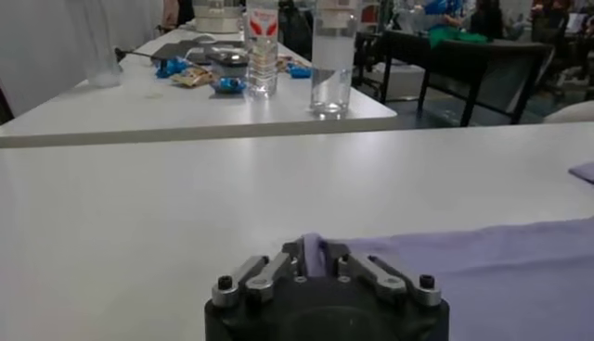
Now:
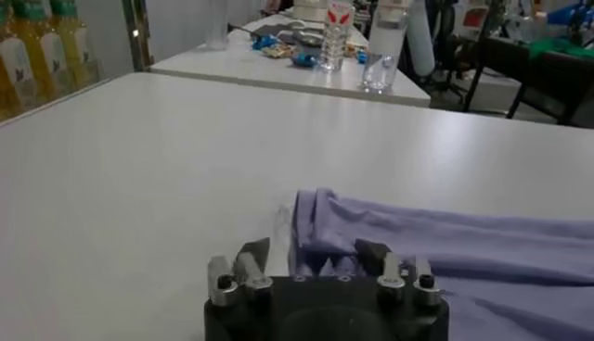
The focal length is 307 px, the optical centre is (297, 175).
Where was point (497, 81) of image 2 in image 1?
[401, 69]
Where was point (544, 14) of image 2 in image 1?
[420, 6]
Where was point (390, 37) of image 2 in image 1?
[337, 47]
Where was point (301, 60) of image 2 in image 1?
[226, 87]
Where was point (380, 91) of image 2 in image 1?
[338, 115]
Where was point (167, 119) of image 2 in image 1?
[16, 256]
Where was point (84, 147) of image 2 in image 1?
out of view
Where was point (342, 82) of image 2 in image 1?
[285, 107]
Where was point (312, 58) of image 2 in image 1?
[238, 82]
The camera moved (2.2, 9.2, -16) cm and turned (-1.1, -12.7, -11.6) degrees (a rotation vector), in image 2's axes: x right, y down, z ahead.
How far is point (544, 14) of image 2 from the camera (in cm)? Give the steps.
Same point in image 1: (420, 6)
Lens distortion: small
Corrected for the turn = (420, 6) rotated by (1.1, 12.7, 11.6) degrees = (549, 14)
Disparity in x = 549 - 544 = 5 px, too small to triangulate
Depth by eye ≈ 709.1 cm
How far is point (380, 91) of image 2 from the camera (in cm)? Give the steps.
Same point in image 1: (338, 115)
Lens distortion: small
Corrected for the turn = (338, 115) rotated by (1.1, 12.7, 11.6) degrees = (423, 122)
Disparity in x = 423 - 380 = 43 px
Pixels from centre = 423 - 297 = 126 px
Depth = (focal length * move right - pixels from centre * move ahead) / disparity = (307 * 2.2 - 126 * (-16)) / 43 = (675.4 - (-2016)) / 43 = 2691.4 / 43 = 62.6 cm
